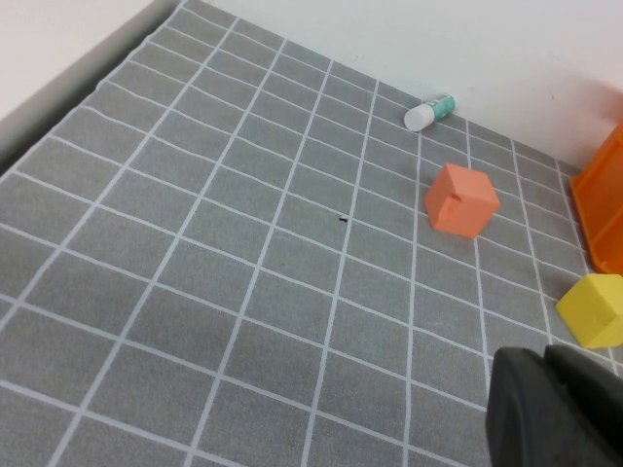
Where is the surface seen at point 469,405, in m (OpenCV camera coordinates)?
(0.088, 0.089, 0.321)

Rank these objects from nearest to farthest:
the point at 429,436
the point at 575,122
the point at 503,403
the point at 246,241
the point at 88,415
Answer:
the point at 503,403, the point at 88,415, the point at 429,436, the point at 246,241, the point at 575,122

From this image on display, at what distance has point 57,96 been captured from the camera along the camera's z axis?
1.302 ft

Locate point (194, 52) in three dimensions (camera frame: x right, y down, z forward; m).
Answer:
(-0.095, -0.159, 0.493)

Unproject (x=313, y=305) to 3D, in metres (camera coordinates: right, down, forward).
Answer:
(0.003, 0.037, 0.333)

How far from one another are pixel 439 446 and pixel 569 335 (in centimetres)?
15.5

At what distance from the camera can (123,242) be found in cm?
31.7

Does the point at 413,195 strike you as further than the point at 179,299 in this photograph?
Yes

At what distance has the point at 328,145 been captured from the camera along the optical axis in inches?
18.20

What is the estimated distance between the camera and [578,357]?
0.10m

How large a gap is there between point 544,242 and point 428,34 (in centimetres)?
22.2

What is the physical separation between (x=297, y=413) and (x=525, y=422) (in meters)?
0.21

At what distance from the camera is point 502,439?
103mm

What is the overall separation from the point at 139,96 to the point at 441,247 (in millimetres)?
239

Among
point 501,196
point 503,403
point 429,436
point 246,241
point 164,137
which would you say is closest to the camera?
point 503,403

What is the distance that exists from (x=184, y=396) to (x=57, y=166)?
0.16m

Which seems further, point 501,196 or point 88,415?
point 501,196

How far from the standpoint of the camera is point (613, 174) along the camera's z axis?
488 millimetres

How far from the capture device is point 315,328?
1.055 feet

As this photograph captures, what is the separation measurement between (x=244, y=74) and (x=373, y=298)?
0.802ft

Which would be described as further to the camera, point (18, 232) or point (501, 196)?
point (501, 196)

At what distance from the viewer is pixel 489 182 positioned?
43.0 cm

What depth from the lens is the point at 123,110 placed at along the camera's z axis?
15.78 inches
